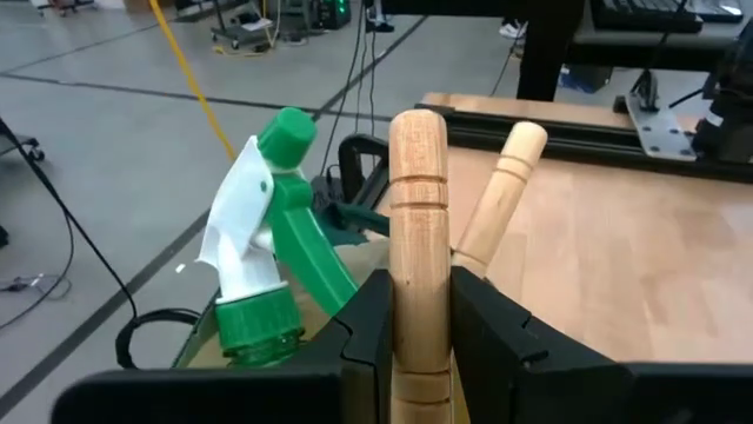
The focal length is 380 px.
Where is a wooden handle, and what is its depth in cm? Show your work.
Pixel: (500, 187)
Endpoints: (485, 189), (517, 204)
Apparent size = √((517 - 485)² + (204 - 189)²) = 35 px
Actual size ≈ 1.6 cm
Depth = focal length · actual size / apparent size = 380 · 1.6 / 35 = 17.4 cm
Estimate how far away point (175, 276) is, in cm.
150.7
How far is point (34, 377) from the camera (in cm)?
119.3
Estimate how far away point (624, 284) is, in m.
0.320
